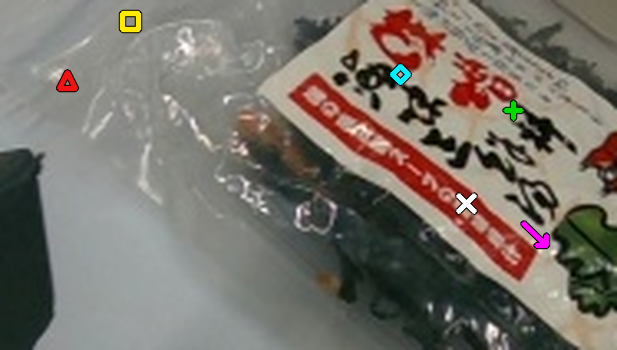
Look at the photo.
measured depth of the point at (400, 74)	21.6 cm
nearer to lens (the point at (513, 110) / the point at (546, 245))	The point at (546, 245)
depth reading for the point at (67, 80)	20.3 cm
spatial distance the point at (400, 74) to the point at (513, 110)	3.9 cm
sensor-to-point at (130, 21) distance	22.3 cm
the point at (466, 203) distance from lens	19.3 cm
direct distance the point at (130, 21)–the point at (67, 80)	3.2 cm
